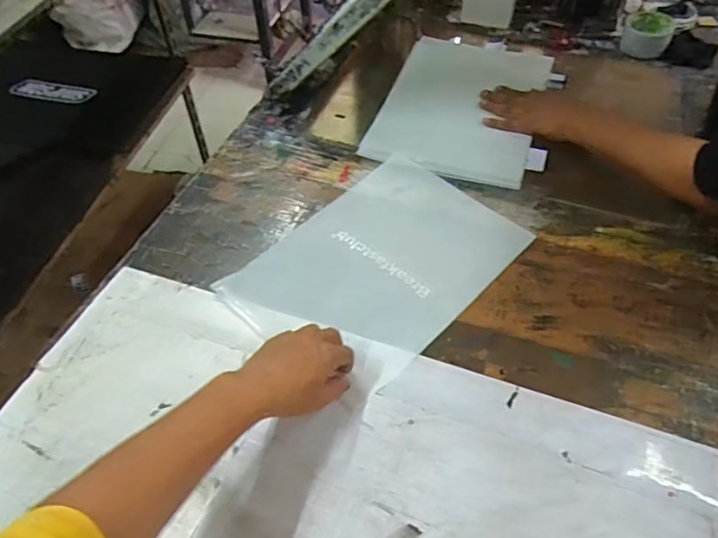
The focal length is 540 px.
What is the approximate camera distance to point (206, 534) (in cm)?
50.4

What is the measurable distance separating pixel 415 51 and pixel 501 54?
6.35 inches

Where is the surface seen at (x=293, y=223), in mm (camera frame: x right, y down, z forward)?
(-91, -63, 760)

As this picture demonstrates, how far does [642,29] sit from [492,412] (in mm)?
855

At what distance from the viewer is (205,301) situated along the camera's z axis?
2.205 ft

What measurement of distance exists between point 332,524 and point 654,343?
412 millimetres

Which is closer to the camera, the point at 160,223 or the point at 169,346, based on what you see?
the point at 169,346

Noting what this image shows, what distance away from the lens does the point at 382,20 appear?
119.4cm

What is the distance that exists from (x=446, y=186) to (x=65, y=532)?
0.631m

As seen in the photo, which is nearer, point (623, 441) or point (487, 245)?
point (623, 441)

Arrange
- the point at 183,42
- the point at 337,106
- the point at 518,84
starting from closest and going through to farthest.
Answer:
the point at 518,84, the point at 337,106, the point at 183,42

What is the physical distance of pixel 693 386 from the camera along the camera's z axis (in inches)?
22.94

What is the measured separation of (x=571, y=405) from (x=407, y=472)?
0.193 metres

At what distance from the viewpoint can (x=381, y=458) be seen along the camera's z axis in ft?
1.749

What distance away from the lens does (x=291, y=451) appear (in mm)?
537

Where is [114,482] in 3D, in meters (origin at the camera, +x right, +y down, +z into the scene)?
(-0.172, 0.151, 0.384)

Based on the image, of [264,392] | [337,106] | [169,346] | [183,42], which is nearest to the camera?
[264,392]

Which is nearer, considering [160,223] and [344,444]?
[344,444]

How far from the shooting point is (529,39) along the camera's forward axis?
3.519ft

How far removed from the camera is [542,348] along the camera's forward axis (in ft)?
2.032

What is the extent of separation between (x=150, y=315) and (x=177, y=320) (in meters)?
0.036

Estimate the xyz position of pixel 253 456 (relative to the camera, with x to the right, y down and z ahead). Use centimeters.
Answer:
(-10.6, 19.0, 54.8)

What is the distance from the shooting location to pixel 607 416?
56.6cm
